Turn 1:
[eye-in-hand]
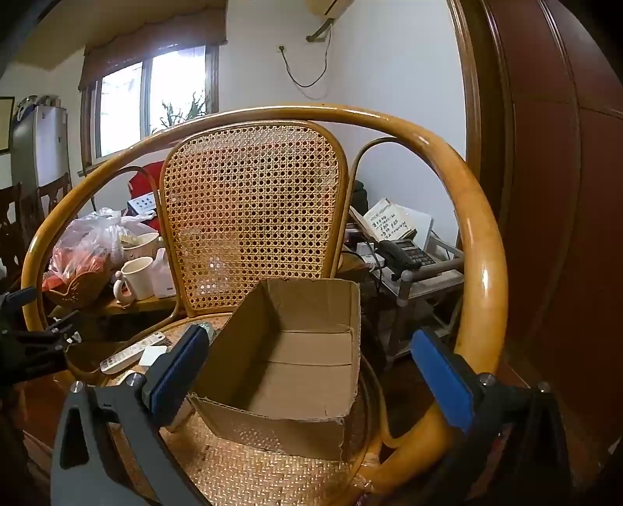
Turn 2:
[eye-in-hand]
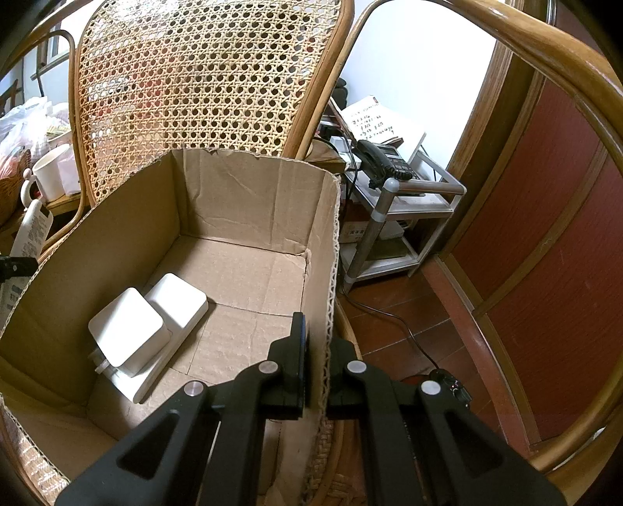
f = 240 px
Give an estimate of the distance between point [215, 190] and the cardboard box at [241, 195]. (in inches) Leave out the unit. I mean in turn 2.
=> 1.1
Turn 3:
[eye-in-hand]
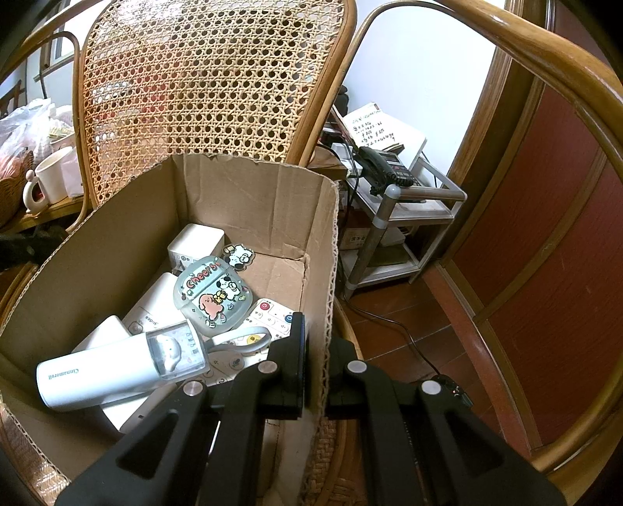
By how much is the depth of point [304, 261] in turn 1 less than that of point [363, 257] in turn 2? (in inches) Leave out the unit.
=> 9.2
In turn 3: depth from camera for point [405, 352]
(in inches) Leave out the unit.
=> 27.7
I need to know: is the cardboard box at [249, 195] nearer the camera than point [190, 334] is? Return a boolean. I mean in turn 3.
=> false
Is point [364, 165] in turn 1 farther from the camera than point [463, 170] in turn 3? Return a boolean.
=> true
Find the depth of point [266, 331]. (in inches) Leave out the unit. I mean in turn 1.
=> 15.8
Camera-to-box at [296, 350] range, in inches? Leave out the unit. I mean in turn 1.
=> 14.7
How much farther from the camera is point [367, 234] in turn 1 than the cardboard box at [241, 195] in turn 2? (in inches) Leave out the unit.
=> 27.5
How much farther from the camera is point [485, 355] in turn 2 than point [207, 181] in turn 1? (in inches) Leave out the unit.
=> 11.2
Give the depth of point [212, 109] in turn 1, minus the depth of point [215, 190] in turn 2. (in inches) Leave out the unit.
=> 59.4
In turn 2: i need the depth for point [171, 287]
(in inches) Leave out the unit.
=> 7.1
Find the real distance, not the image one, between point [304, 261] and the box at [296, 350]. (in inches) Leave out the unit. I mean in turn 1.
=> 6.4
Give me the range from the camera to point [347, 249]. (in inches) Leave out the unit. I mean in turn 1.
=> 29.1
